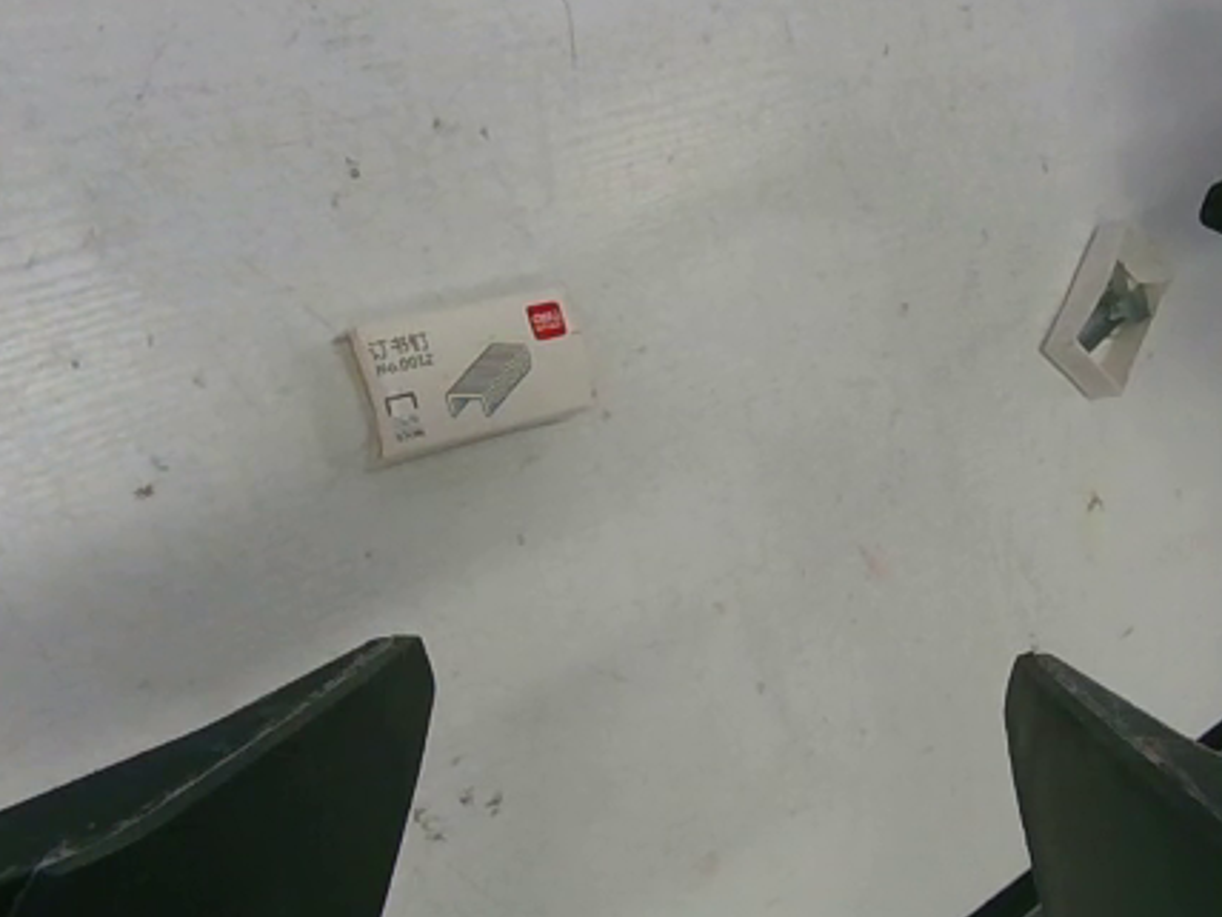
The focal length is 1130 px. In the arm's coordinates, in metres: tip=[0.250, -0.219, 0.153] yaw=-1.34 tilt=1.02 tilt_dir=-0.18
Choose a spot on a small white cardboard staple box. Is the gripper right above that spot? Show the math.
Small white cardboard staple box: at (1120, 255)
Spot straight below the gripper: (412, 622)
Offset right in the image ≈ 0.245 m
Offset up in the image ≈ 0.123 m
Image right, in the arm's axes = (cos(yaw), sin(yaw)) = (cos(-1.34), sin(-1.34)) = (0.229, -0.973)
Image up, in the arm's axes = (-sin(yaw), cos(yaw)) = (0.973, 0.229)
Move = offset right × image right + offset up × image up = 0.245 × (0.229, -0.973) + 0.123 × (0.973, 0.229) = (0.176, -0.210) m
Target = tip + move = (0.250, -0.219) + (0.176, -0.210) = (0.426, -0.429) m
Length of the move = √(0.176² + (-0.210)²) = 0.274 m
Lined up (within 0.02 m)? 0.274 ≥ 0.02, so no
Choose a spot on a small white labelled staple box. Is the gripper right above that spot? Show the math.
Small white labelled staple box: at (455, 375)
Spot straight below the gripper: (412, 622)
Offset right in the image ≈ 0.004 m
Offset up in the image ≈ 0.056 m
Image right, in the arm's axes = (cos(yaw), sin(yaw)) = (cos(-1.34), sin(-1.34)) = (0.229, -0.973)
Image up, in the arm's axes = (-sin(yaw), cos(yaw)) = (0.973, 0.229)
Move = offset right × image right + offset up × image up = 0.004 × (0.229, -0.973) + 0.056 × (0.973, 0.229) = (0.055, 0.009) m
Target = tip + move = (0.250, -0.219) + (0.055, 0.009) = (0.305, -0.210) m
Length of the move = √(0.055² + 0.009²) = 0.056 m
Lined up (within 0.02 m)? 0.056 ≥ 0.02, so no
